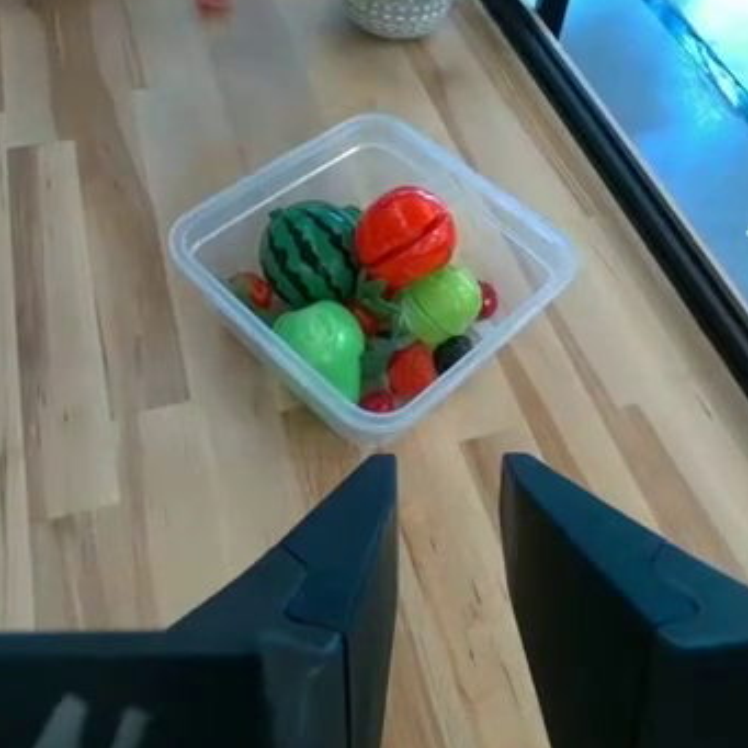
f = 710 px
> How wide do my fingers need to spread to hold the striped watermelon ball?
5.3 cm.
> How far into the scene is the striped watermelon ball, counting from the camera?
39.3 cm.
